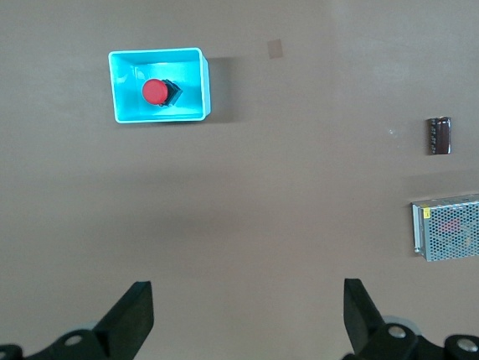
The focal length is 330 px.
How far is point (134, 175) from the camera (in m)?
0.60
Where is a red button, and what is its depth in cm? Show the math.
Location: (155, 89)
Edges: (142, 91), (167, 91)
Size in the image = 167 - 142 = 25 px
Physical size ≈ 3.9 cm
Depth = focal length * physical size / size in the image = 330 * 3.9 / 25 = 51.5 cm
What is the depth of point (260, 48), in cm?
55.0
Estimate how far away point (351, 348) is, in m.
0.64
